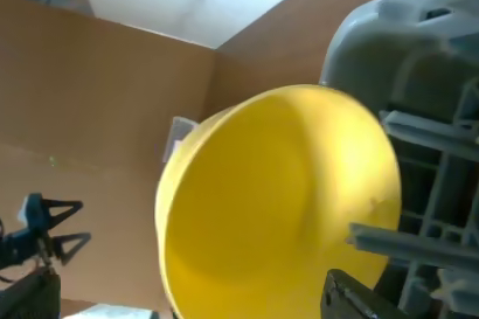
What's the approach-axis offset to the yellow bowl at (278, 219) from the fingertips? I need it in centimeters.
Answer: 9.7 cm
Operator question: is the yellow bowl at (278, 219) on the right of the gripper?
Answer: Yes
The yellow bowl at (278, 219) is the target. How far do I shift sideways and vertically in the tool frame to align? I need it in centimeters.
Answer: Right 4.8 cm and down 4.8 cm
